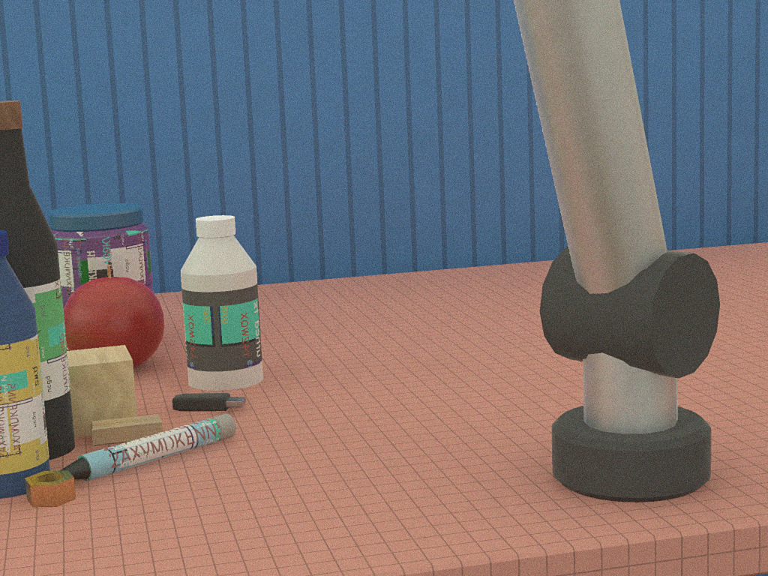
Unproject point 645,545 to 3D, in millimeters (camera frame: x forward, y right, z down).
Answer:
(685, 136, 134)

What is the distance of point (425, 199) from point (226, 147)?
0.243 meters

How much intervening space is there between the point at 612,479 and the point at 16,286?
14.42 inches

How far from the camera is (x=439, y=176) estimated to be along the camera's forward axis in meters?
1.563

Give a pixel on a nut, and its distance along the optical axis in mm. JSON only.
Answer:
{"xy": [50, 488], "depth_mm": 768}

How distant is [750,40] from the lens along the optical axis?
1.627 metres

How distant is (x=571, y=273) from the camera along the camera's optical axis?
75.2 cm

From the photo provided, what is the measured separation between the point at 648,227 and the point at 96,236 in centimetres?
56.3

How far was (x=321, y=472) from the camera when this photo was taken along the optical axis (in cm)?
81.1

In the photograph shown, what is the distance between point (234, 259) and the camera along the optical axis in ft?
3.306

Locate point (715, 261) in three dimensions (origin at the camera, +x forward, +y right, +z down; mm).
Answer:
(1481, 373, -30)

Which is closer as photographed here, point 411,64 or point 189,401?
point 189,401

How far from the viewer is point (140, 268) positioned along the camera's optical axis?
1153mm

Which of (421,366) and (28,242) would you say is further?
(421,366)

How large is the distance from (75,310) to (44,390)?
0.706 feet

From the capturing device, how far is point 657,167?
1.627 meters

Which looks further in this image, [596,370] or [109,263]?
[109,263]

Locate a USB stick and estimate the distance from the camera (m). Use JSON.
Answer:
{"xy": [206, 402], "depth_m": 0.955}

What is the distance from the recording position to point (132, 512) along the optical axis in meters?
0.755
